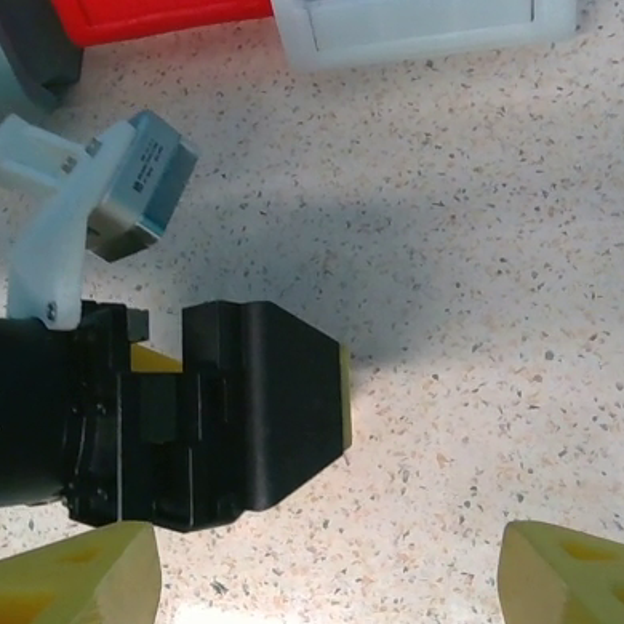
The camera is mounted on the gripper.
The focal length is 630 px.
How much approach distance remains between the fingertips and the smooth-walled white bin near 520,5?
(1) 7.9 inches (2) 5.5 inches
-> (1)
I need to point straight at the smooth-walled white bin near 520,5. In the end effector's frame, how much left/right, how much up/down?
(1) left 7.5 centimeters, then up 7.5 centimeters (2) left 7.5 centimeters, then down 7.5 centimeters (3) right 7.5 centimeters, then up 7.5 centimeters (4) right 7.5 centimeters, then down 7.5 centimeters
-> (3)
